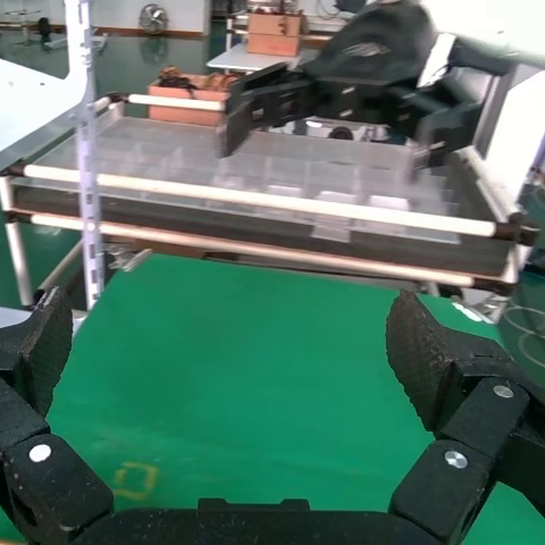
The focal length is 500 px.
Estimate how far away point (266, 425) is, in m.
0.569
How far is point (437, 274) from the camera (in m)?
0.976
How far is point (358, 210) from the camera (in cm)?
96.4
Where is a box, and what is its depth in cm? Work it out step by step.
Pixel: (276, 31)
Endpoints: (247, 34), (301, 35)
Span in the image = √((301 − 247)² + (35 − 34)²) = 54 px
Real span ≈ 45.2 cm
Distance from the camera = focal length × real span / span in the image = 500 × 45.2 / 54 = 418.5 cm
